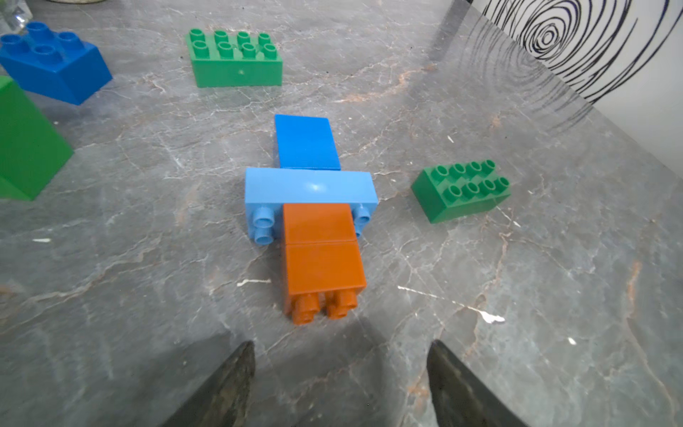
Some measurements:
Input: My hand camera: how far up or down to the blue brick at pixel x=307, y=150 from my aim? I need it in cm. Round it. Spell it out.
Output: up six centimetres
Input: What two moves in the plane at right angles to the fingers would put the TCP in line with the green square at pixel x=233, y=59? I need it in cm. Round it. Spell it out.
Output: left eight centimetres, then up ten centimetres
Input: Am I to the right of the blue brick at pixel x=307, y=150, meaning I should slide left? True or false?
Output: true
